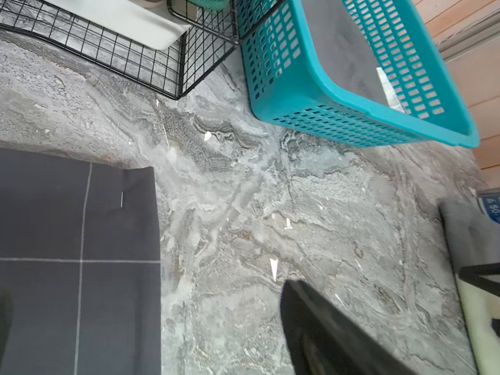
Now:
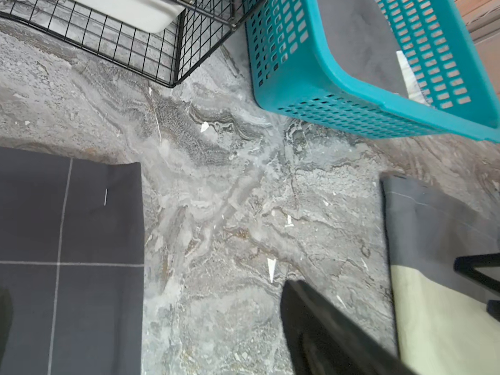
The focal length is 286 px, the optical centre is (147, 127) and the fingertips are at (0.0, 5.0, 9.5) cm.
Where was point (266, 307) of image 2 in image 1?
[271, 305]
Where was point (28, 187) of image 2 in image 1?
[51, 189]
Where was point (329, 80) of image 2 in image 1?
[320, 90]
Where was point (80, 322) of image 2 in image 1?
[102, 316]
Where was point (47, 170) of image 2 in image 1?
[67, 173]
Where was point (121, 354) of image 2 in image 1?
[142, 346]
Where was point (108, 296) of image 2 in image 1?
[128, 292]
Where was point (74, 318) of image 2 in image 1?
[97, 312]
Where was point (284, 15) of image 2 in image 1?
[277, 35]
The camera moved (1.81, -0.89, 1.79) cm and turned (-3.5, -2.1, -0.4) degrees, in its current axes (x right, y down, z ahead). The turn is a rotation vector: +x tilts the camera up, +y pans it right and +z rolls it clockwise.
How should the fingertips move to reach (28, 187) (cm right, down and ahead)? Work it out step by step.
Same point in image 1: (51, 189)
Lens distortion: small
Corrected for the turn = (51, 189) rotated by (3.5, 2.1, 0.4) degrees = (63, 170)
Shift in x = 63 − 28 = 35 px
Pixels from centre = 63 − 147 = -84 px
Depth = (focal length × move right − pixels from centre × move ahead) / shift = (286 × 1.81 − (-84) × 1.79) / 35 = (517.66 − (-150.36)) / 35 = 668.02 / 35 = 19.1 cm
Right of the camera ≈ -8.0 cm
Down from the camera ≈ 3.7 cm
Offset = (right, down, depth) − fingertips = (-8.0, 3.7, 19.1) − (0.0, 5.0, 9.5) = (-8.0, -1.3, 9.6) cm
Between the fingers? no
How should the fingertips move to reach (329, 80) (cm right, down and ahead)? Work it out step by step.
Same point in image 1: (320, 90)
Lens distortion: small
Corrected for the turn = (320, 90) rotated by (3.5, 2.1, 0.4) degrees = (337, 72)
Shift in x = 337 − 329 = 8 px, too small to triangulate
Depth ≈ 21.3 cm
Right of the camera ≈ 13.5 cm
Down from the camera ≈ -3.3 cm
Offset = (right, down, depth) − fingertips = (13.5, -3.3, 21.3) − (0.0, 5.0, 9.5) = (13.5, -8.3, 11.8) cm
Between the fingers? no
